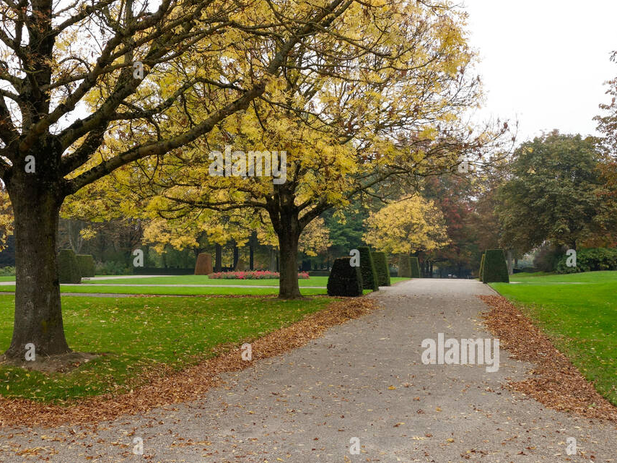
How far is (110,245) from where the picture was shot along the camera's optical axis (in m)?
56.6

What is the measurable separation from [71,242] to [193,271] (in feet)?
36.6

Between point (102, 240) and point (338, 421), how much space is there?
5376cm

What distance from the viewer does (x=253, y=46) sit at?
10.1 metres

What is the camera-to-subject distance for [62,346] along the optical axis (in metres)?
9.23

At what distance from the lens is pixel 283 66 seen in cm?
943

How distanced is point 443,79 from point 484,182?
3970 millimetres

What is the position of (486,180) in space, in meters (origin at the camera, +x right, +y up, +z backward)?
(5.81, 1.70, -19.32)

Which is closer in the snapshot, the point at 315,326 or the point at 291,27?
the point at 291,27

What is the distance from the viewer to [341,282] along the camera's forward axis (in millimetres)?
22930

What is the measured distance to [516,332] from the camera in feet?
47.0

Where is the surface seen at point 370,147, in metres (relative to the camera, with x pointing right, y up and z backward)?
(1.55, 2.12, -14.40)

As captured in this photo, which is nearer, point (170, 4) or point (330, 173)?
point (170, 4)

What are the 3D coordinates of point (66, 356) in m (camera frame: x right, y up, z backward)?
(-4.04, -2.09, -9.19)

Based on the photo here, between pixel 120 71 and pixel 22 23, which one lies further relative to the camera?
pixel 120 71

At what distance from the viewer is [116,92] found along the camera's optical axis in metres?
8.80

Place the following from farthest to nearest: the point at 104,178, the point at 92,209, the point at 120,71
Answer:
the point at 92,209 > the point at 104,178 > the point at 120,71

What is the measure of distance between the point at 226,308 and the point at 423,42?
1009cm

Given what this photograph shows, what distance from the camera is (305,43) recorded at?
944 cm

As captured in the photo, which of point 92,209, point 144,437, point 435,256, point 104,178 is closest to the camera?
point 144,437

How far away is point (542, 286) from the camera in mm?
28305

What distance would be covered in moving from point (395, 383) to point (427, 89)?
10.8 meters

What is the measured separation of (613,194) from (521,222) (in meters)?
19.0
